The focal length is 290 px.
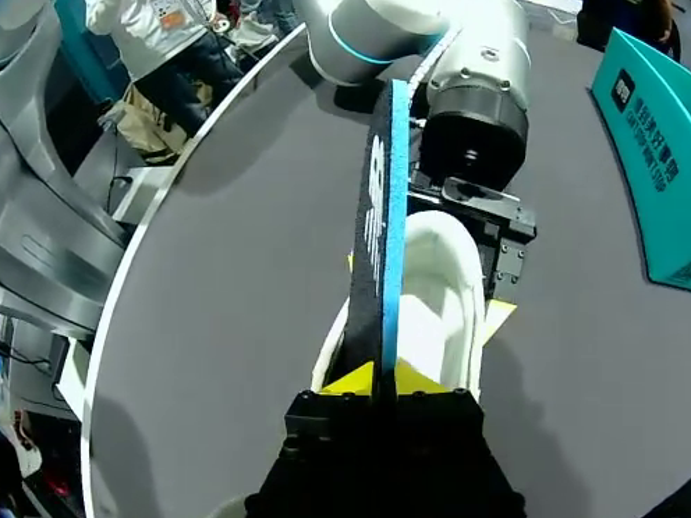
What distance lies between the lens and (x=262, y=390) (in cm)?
22.8

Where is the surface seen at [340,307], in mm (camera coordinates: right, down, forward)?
(-4, 40, 247)

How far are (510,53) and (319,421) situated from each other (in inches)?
11.76

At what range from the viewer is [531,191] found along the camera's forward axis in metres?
0.256

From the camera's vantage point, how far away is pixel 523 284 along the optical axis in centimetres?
22.0

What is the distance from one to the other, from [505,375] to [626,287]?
162 mm

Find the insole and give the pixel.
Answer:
(378, 215)

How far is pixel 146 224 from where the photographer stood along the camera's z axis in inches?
13.98

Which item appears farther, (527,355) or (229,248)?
(229,248)

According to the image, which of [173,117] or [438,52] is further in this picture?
[173,117]

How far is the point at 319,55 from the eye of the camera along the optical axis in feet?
0.945

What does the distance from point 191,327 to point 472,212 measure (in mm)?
280

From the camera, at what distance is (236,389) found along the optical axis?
23.3cm

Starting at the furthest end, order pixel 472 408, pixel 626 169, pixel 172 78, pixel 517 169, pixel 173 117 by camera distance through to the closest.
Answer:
pixel 173 117
pixel 172 78
pixel 626 169
pixel 517 169
pixel 472 408

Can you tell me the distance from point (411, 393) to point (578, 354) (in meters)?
0.201

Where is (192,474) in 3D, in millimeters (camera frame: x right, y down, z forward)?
(-158, 206, 202)

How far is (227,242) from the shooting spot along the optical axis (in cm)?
30.2

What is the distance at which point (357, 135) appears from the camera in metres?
0.335
